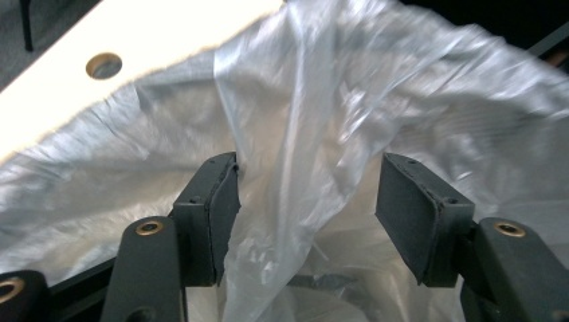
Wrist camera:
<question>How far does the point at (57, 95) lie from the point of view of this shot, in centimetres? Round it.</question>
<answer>~39 cm</answer>
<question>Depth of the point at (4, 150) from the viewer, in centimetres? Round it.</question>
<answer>~36 cm</answer>
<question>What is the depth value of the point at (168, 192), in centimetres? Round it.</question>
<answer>~28 cm</answer>
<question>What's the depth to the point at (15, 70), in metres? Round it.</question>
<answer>~1.11 m</answer>
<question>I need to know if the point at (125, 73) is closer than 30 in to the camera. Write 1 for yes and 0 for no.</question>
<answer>1</answer>
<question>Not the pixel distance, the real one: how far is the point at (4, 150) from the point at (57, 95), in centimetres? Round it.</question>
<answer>~9 cm</answer>
